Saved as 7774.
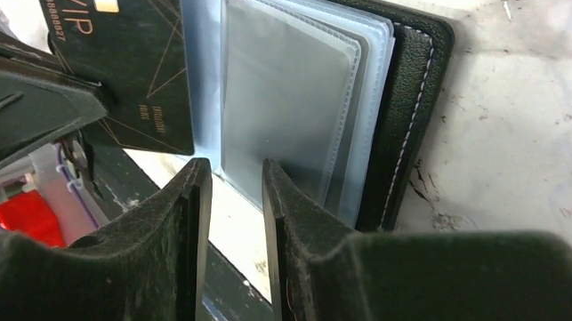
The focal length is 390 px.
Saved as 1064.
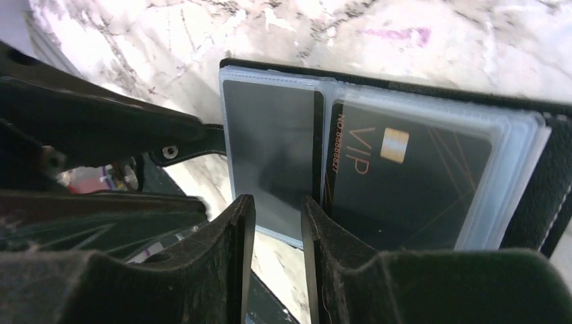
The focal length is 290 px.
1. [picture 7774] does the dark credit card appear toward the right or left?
left
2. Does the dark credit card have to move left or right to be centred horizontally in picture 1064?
left
